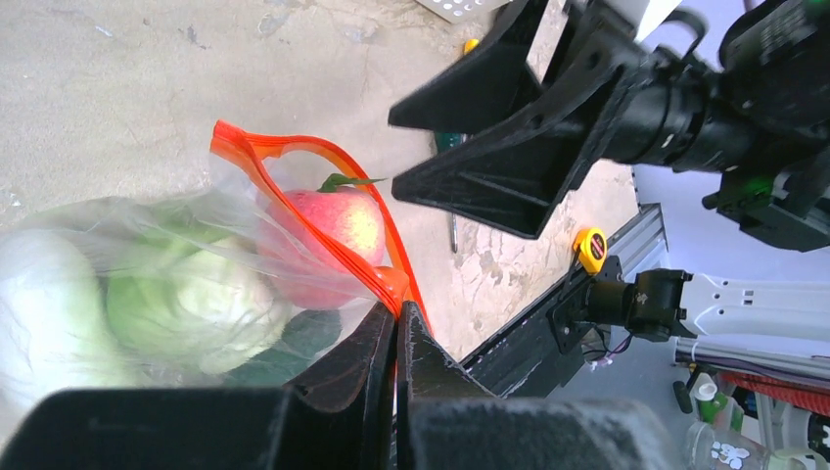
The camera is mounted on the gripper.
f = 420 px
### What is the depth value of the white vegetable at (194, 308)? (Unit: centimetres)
Around 21.3 centimetres.

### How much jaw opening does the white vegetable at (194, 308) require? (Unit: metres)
Roughly 0.063 metres.

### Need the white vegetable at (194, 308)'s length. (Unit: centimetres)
9.1 centimetres or so.

